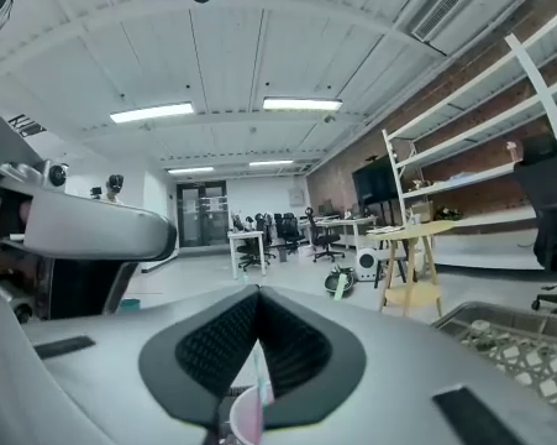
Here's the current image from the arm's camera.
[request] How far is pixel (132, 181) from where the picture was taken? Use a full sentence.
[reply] From the viewpoint of this photo, pixel (132, 181) is 316 cm away.
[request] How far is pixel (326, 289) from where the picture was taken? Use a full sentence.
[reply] From the viewpoint of this photo, pixel (326, 289) is 202 cm away.
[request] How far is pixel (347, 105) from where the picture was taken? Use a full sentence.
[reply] From the viewpoint of this photo, pixel (347, 105) is 278 cm away.
